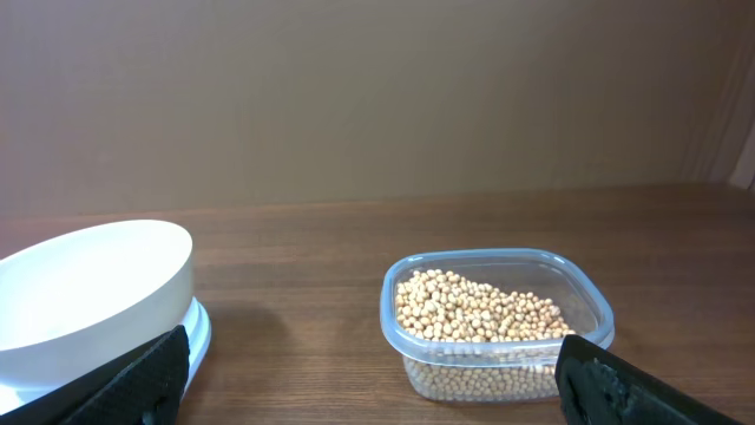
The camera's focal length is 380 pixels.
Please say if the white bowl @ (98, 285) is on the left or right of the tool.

Left.

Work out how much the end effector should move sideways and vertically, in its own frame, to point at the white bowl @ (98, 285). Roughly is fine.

Left by 27 centimeters, down by 14 centimeters.

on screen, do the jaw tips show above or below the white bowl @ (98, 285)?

Below.

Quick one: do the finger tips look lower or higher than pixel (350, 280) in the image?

Lower.

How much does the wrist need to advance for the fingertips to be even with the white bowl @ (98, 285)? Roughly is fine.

23 centimeters.

